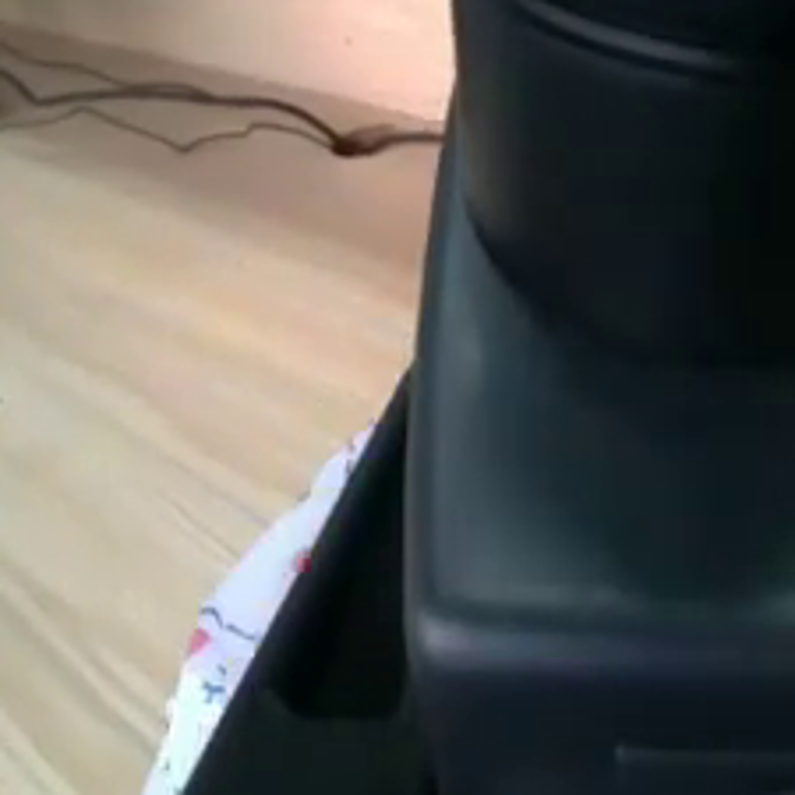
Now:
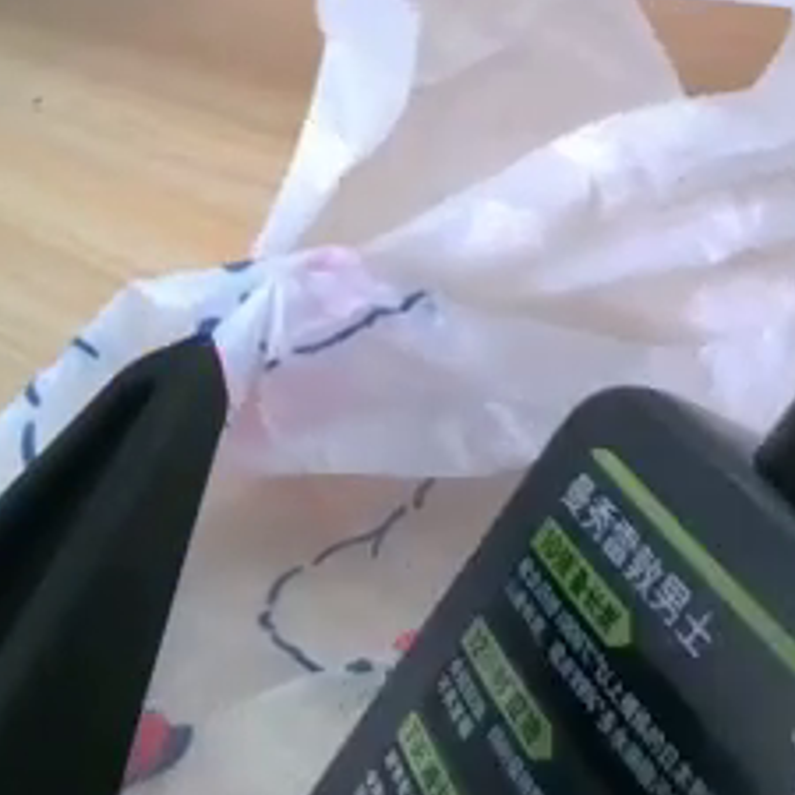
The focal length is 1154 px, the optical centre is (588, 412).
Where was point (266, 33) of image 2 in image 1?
[396, 220]
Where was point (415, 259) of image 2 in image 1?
hidden
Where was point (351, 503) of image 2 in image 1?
hidden
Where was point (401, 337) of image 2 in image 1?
hidden
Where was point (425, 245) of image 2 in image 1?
hidden
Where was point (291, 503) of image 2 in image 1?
hidden
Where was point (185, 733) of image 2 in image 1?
hidden
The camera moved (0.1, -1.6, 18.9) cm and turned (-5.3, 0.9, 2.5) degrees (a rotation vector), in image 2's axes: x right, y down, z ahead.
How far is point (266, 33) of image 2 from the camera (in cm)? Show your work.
Same point in image 1: (396, 220)
Lens distortion: small
Corrected for the turn = (396, 220) rotated by (5.3, -0.9, -2.5) degrees = (363, 117)
Parallax in x = 363 − 266 = 97 px
Pixels from centre = 363 − 588 = -225 px
Depth = (focal length × move right − pixels from centre × move ahead) ÷ parallax = (1154 × 0.1 − (-225) × 18.9) ÷ 97 = (115.4 − (-4252.5)) ÷ 97 = 4367.9 ÷ 97 = 45.0 cm
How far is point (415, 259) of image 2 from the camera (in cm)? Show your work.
Same point in image 1: hidden, so can't triangulate
Estimated depth ≈ 20.8 cm
